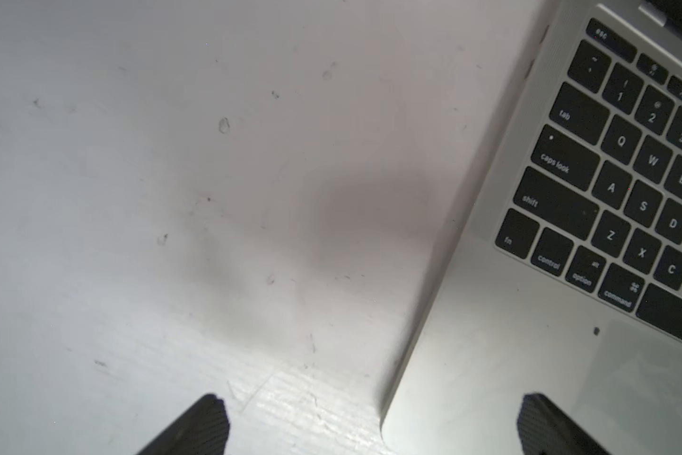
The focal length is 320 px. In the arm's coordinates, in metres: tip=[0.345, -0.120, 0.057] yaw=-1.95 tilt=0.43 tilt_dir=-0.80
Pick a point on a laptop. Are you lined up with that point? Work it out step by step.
Laptop: at (633, 293)
Where the gripper would land: (356, 343)
Gap right in the picture ≈ 0.132 m
Gap up in the picture ≈ 0.015 m
Picture right, in the arm's axes = (cos(yaw), sin(yaw)) = (cos(-1.95), sin(-1.95)) = (-0.370, -0.929)
Picture up, in the arm's axes = (-sin(yaw), cos(yaw)) = (0.929, -0.370)
Move = gap right · picture right + gap up · picture up = 0.132 · (-0.370, -0.929) + 0.015 · (0.929, -0.370) = (-0.035, -0.128) m
Goal = tip + move = (0.345, -0.120) + (-0.035, -0.128) = (0.310, -0.248) m
Distance to move = √((-0.035)² + (-0.128)²) = 0.133 m
Lined up (within 0.02 m)? 0.133 ≥ 0.02, so no
